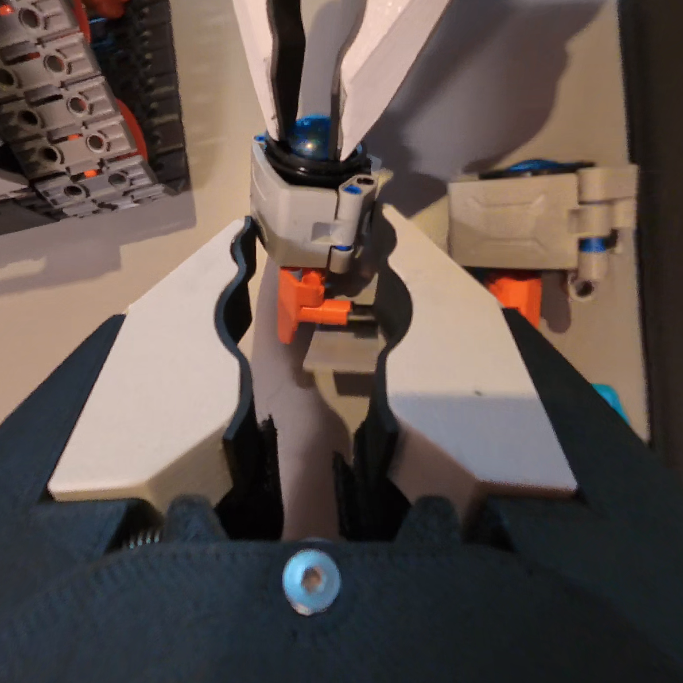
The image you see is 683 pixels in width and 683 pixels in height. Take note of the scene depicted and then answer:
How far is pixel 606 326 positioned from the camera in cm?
16.1

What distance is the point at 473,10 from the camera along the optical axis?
0.539 feet

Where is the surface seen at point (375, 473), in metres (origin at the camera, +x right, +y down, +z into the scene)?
(0.010, 0.040, 0.161)

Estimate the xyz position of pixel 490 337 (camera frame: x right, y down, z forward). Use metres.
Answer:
(0.027, -0.002, 0.089)

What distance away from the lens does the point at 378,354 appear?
0.460ft

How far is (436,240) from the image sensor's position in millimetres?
166

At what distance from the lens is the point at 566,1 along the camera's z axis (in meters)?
0.161

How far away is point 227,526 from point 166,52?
0.606 feet

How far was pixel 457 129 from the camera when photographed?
0.542 feet

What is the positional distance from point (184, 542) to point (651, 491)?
6.1 cm

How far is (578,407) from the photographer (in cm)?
7.8

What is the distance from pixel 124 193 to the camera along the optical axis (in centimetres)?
14.9

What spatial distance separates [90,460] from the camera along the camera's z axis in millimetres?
67

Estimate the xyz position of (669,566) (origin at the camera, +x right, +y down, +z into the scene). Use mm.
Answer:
(38, 25, 62)
